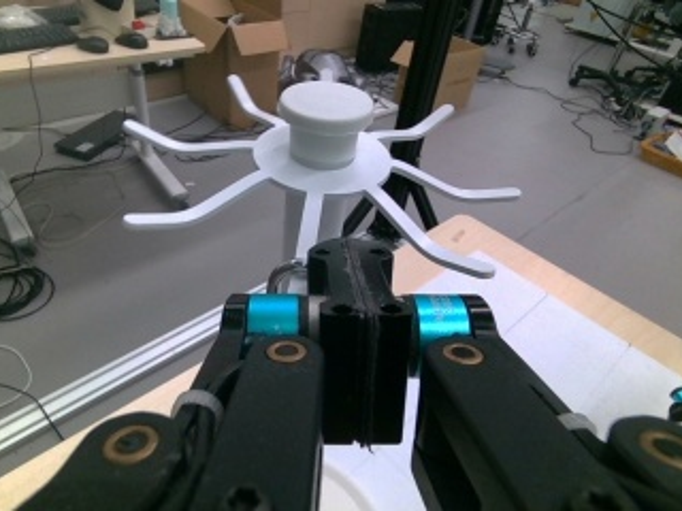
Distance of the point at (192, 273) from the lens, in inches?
60.4 inches

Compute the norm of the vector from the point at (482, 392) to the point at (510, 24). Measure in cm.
475.2 centimetres

